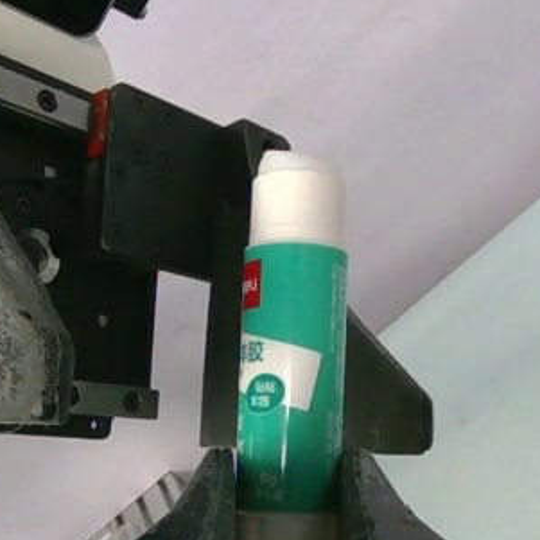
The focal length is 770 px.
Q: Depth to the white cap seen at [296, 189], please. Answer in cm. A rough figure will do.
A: 13 centimetres
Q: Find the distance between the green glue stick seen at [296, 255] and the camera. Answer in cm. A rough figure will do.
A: 13 centimetres
